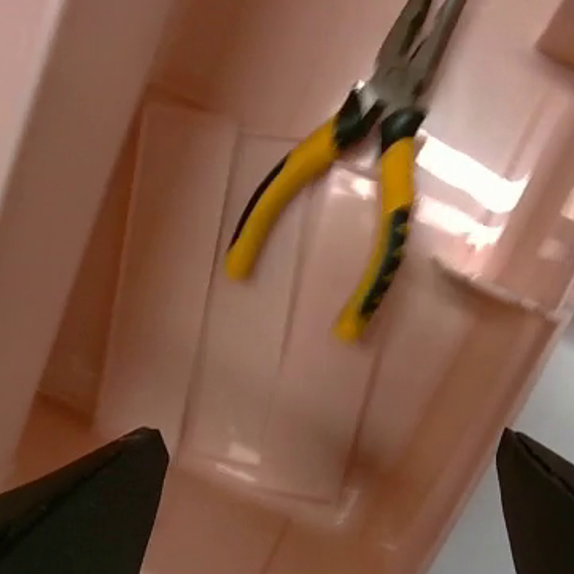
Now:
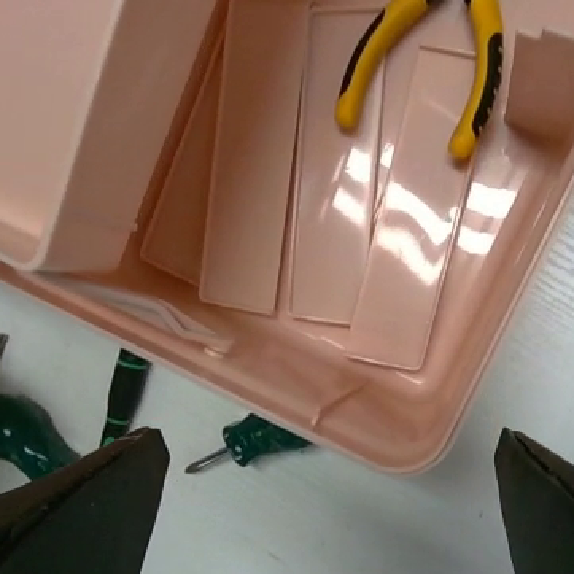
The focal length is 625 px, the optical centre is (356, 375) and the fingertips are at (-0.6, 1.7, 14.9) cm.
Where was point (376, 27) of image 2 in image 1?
[277, 178]
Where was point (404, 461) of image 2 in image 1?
out of view
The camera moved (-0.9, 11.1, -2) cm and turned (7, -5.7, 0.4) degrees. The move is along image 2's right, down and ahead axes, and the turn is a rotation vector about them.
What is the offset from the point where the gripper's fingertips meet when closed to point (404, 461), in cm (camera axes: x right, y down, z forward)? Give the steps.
In image 1: out of view, so can't triangulate
Estimated depth ≈ 22.7 cm
Right of the camera = (x − centre x) × depth / focal length = (404 − 356) × 22.7 / 625 = 1.7 cm
Down from the camera = (y − centre y) × depth / focal length = (461 − 375) × 22.7 / 625 = 3.1 cm
Offset = (right, down, depth) − fingertips = (1.7, 3.1, 22.7) − (-0.6, 1.7, 14.9) = (2.3, 1.4, 7.8) cm
Would closing now pinch that exact spot? no
